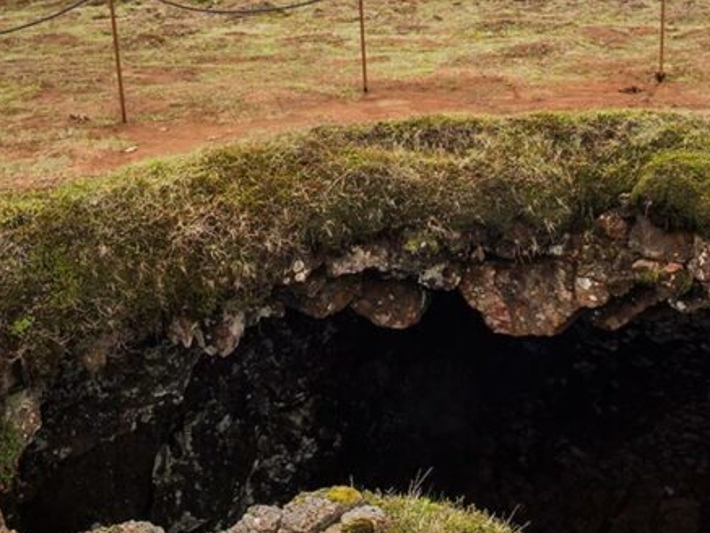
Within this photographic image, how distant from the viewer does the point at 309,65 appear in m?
14.7

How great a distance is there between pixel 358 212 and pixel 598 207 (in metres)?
2.63

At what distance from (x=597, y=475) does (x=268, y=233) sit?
494 cm

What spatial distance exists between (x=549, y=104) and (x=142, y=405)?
246 inches

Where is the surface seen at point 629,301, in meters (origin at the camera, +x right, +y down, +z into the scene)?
(3.02, 0.38, 9.09)

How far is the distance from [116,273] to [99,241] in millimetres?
416

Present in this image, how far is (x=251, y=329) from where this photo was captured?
978 centimetres

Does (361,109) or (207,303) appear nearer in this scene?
(207,303)

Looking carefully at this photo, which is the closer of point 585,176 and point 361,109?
point 585,176

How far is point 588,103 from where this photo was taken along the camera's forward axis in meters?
11.1

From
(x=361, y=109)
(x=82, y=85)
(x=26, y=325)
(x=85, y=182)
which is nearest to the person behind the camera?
(x=26, y=325)

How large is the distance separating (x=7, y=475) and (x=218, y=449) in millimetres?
2749

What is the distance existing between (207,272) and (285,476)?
301cm

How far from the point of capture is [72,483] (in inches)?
342

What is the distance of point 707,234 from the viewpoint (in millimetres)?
8349

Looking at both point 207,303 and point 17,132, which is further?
point 17,132

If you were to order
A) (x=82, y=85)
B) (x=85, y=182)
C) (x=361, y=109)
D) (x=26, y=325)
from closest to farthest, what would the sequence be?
(x=26, y=325), (x=85, y=182), (x=361, y=109), (x=82, y=85)

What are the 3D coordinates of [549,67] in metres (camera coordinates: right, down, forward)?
(3.21, -3.28, 13.54)

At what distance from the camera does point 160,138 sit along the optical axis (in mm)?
10996

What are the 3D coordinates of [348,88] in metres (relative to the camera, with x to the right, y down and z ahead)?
(-0.07, -2.71, 12.87)

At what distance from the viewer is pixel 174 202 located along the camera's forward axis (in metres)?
8.87

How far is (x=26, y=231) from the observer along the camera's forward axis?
8478mm

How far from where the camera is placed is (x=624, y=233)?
8.95 metres
